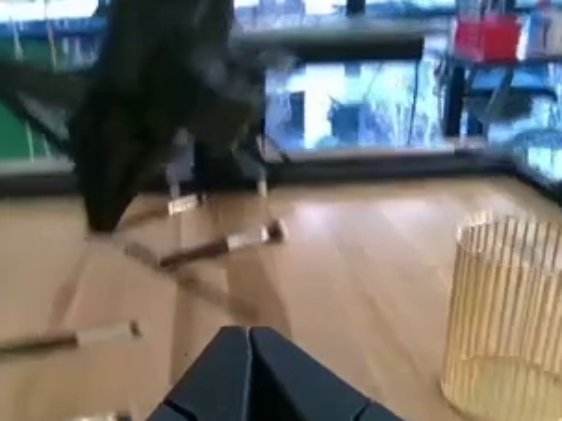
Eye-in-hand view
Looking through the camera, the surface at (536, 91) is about 3.1 metres away.
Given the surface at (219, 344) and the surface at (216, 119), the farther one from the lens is the surface at (216, 119).
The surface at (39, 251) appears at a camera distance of 0.6 metres.
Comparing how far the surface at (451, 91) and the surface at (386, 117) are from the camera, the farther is the surface at (386, 117).
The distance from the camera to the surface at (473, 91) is 3.0 metres.
